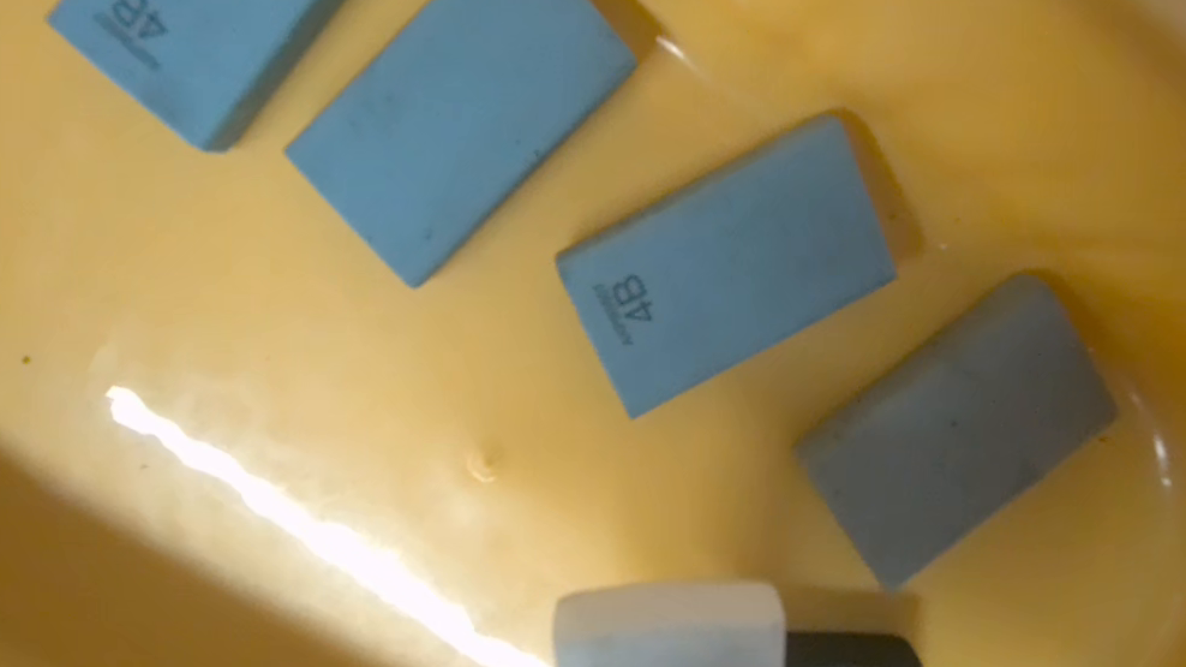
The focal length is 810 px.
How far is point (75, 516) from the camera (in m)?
0.125
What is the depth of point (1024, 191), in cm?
10.6
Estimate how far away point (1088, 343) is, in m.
0.126
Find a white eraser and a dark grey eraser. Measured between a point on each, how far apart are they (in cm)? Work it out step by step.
White eraser: pixel (664, 651), depth: about 8.4 cm
Dark grey eraser: pixel (993, 402), depth: about 12.0 cm
Offset in the image plane: about 5.2 cm
Depth offset = 12.0 - 8.4 = 3.6 cm
Distance = sqrt(offset in the image plane^2 + depth offset^2) = sqrt(5.2^2 + 3.6^2) = 6.3 cm
